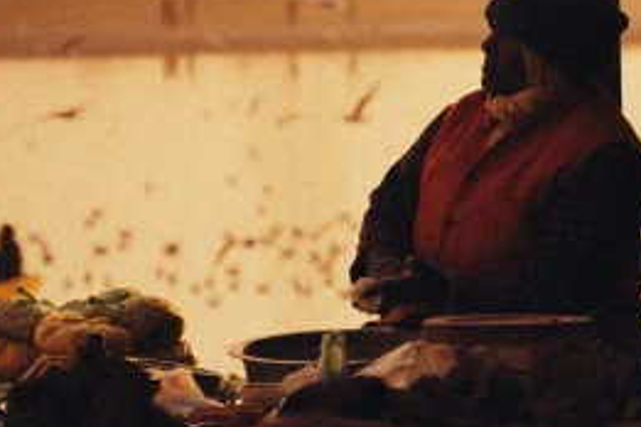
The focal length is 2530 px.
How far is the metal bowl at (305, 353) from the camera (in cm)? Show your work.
Endpoints: (236, 359), (417, 334)
Real size ≈ 32.5 cm
Size in the image = √((417 - 236)² + (359 - 334)²) = 183 px
Depth = focal length · real size / size in the image = 2530 · 32.5 / 183 = 449.3 cm
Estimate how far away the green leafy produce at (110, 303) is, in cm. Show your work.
Endpoints: (83, 314), (140, 296)
Real size ≈ 12.9 cm
Size in the image = √((140 - 83)² + (314 - 296)²) = 60 px
Depth = focal length · real size / size in the image = 2530 · 12.9 / 60 = 544.0 cm
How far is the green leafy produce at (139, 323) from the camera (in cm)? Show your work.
Endpoints: (107, 320), (184, 320)
Real size ≈ 16.0 cm
Size in the image = 184 - 107 = 77 px
Depth = focal length · real size / size in the image = 2530 · 16.0 / 77 = 525.7 cm
